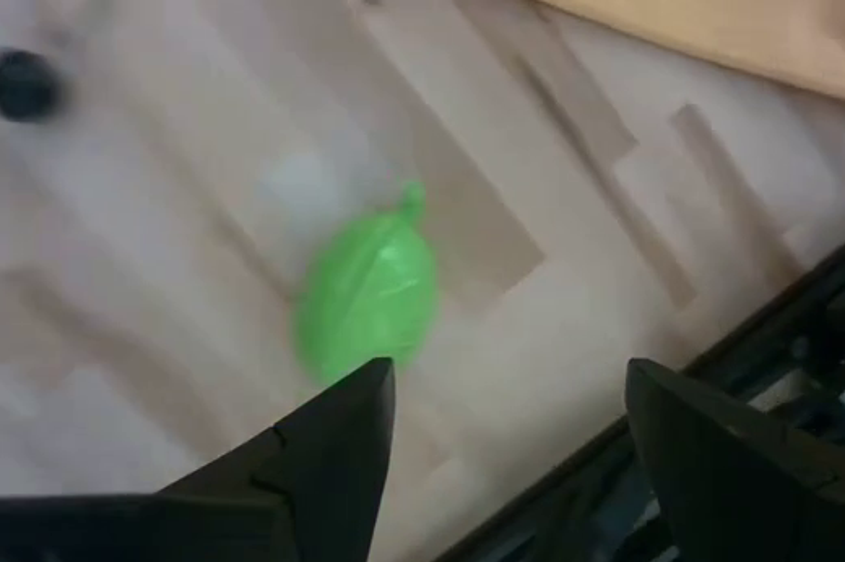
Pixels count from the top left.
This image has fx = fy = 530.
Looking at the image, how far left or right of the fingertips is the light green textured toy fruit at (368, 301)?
1.9 inches to the left.
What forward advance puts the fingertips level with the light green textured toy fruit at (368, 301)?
Approx. 3.1 inches.
